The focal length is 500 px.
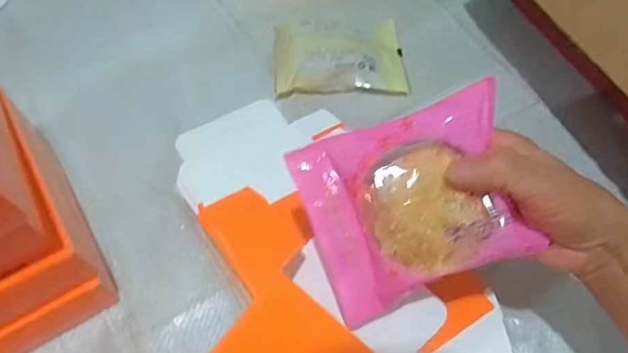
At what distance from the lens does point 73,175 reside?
0.42 meters

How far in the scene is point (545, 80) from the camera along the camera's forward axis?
488 millimetres

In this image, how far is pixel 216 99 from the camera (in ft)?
1.56

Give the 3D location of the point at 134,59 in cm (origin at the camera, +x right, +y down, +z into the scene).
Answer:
(-18.3, -12.0, 50.7)

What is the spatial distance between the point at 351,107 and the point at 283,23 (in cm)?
12.1

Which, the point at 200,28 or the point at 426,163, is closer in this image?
the point at 426,163

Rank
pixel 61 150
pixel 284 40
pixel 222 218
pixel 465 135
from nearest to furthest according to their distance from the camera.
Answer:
pixel 465 135 < pixel 222 218 < pixel 61 150 < pixel 284 40

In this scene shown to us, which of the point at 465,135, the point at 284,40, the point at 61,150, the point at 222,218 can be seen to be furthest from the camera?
the point at 284,40

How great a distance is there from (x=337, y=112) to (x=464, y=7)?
0.20 m

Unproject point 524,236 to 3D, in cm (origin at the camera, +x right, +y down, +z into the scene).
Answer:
(11.3, 3.2, 26.6)

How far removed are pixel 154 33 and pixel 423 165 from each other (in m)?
0.38

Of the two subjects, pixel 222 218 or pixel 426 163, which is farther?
pixel 222 218

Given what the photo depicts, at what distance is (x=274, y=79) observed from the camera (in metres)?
0.47

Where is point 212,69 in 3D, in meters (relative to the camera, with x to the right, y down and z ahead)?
(-0.101, -0.107, 0.495)

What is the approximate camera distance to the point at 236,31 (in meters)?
0.52

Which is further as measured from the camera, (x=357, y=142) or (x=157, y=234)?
(x=157, y=234)

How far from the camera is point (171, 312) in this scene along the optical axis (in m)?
0.38

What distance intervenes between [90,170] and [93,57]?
14.4 cm

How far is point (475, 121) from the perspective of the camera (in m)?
0.26

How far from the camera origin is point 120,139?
451 mm

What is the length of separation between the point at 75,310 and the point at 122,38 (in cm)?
28.8

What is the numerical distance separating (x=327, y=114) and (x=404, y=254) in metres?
0.22

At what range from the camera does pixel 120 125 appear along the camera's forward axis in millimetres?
461
